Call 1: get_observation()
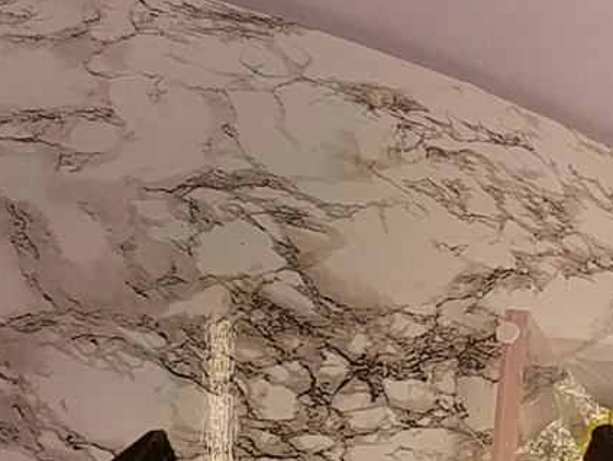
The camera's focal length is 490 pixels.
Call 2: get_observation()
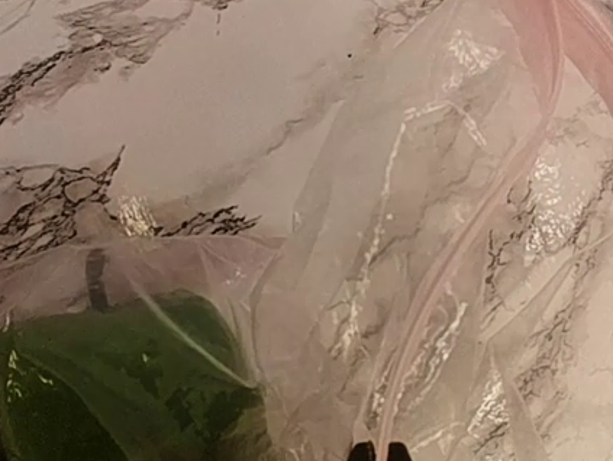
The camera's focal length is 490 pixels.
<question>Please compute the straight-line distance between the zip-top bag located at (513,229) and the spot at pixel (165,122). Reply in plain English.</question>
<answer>Estimated: 16.4 centimetres.</answer>
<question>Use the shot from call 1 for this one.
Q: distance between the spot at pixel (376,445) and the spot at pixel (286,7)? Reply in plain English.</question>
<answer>About 38.7 centimetres.</answer>
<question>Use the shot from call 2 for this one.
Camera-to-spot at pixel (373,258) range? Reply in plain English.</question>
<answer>Close to 19.6 centimetres.</answer>
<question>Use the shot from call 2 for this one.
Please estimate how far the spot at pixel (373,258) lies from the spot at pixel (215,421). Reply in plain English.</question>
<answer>Roughly 8.9 centimetres in a straight line.</answer>
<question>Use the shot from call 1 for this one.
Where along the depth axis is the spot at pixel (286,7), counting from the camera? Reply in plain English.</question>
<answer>The camera is 43.9 centimetres from the spot at pixel (286,7).</answer>
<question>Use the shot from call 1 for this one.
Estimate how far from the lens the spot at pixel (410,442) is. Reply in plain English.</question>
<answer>Estimated at 29.0 centimetres.</answer>
